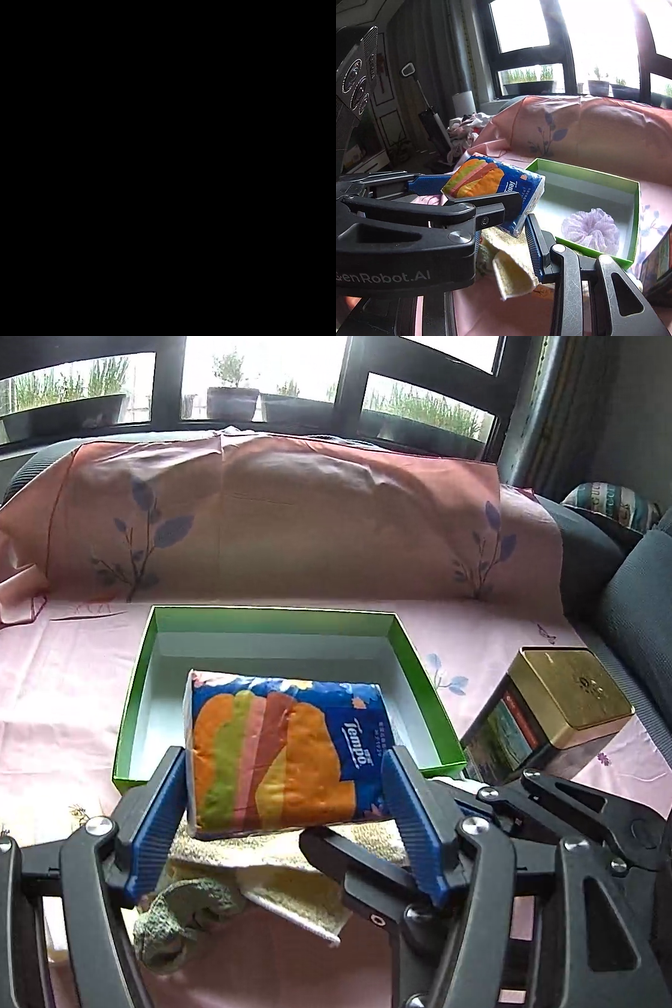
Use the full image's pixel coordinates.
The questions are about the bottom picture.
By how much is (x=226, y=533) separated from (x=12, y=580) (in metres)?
0.329

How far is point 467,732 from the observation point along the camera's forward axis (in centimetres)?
36.6

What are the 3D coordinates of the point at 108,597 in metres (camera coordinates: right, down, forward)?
(-0.320, -0.106, 0.441)

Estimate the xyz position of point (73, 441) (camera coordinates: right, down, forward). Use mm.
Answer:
(-445, -406, 422)

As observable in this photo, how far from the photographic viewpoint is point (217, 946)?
7.87 inches

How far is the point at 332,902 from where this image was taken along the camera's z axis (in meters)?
0.186

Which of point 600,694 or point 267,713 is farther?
point 600,694

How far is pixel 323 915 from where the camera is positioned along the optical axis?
0.179 m

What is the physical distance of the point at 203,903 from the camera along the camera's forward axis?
0.175 meters

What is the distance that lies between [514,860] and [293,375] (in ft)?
4.423

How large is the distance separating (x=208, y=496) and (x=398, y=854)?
1.646ft

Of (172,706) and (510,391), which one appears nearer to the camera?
(172,706)

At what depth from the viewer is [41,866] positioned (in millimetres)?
55

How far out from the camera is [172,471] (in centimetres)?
43.8

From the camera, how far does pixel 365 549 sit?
57.4cm

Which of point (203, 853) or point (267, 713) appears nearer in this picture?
point (267, 713)

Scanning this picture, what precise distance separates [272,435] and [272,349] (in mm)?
737
